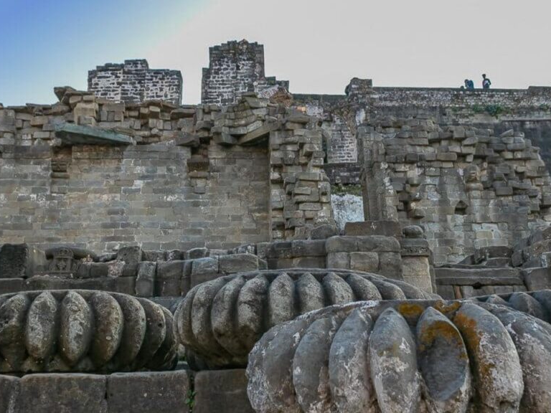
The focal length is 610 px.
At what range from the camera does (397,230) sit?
8.12 meters

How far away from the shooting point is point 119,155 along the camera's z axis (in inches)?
620

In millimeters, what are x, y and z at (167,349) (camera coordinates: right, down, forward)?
(-710, 941, 4023)

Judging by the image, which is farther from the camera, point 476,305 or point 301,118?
point 301,118

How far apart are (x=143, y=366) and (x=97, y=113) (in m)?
13.1

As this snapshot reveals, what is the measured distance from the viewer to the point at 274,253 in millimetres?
7633

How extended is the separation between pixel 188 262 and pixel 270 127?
8.79m

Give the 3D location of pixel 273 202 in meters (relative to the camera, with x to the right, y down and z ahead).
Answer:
(-0.04, -0.10, 14.70)

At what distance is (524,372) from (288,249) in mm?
5506

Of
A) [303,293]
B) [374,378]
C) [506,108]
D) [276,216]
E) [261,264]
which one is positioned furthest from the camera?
[506,108]

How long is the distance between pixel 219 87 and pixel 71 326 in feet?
82.5

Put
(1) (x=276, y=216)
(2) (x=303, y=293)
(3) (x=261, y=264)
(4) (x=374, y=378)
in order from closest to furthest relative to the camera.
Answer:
(4) (x=374, y=378) → (2) (x=303, y=293) → (3) (x=261, y=264) → (1) (x=276, y=216)

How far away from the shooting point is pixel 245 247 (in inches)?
321

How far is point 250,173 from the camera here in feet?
51.8

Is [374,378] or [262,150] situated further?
[262,150]

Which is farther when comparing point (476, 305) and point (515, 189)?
point (515, 189)

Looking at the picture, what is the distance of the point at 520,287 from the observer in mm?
8071

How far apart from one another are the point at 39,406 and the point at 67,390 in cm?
16

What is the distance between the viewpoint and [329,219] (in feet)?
46.4

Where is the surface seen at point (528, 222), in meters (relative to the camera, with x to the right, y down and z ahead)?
(5.87, 0.37, 14.18)

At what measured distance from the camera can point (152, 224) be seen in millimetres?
15038

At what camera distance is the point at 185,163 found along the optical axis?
1573cm

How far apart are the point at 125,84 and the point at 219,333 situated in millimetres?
25593
